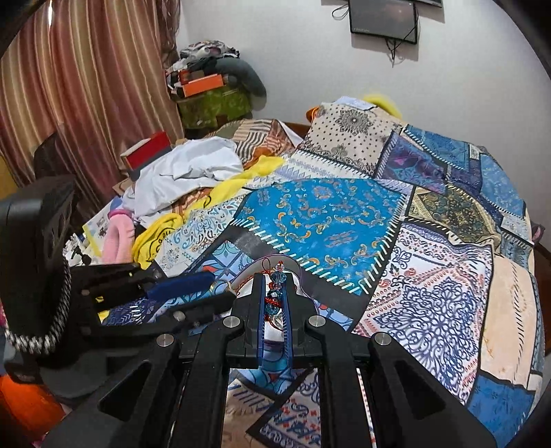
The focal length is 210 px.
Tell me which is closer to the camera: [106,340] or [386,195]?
[106,340]

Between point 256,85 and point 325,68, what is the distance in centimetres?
54.6

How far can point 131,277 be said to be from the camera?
0.141 meters

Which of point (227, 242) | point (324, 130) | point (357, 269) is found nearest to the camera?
point (357, 269)

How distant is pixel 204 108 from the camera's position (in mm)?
1307

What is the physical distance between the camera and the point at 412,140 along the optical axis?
0.495m

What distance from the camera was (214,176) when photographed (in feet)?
2.308

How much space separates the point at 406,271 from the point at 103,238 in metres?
0.904

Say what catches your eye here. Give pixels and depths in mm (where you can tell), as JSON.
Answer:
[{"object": "blue-and-red beaded bracelet", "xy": [276, 289]}, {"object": "patchwork bedspread", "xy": [430, 276], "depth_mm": 192}]

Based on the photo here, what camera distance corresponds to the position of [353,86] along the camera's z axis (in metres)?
1.072

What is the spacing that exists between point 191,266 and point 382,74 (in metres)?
1.412

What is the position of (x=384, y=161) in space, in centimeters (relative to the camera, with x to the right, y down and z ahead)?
(30.4, -17.3, 48.1)

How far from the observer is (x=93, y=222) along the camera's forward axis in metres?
0.704

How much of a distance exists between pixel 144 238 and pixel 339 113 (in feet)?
2.158

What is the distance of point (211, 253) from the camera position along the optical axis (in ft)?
0.890

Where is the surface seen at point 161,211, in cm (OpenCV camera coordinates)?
(-35.2, -5.3, 63.8)

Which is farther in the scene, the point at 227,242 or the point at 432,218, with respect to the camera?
the point at 432,218

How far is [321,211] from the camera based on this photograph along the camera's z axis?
30.7 cm
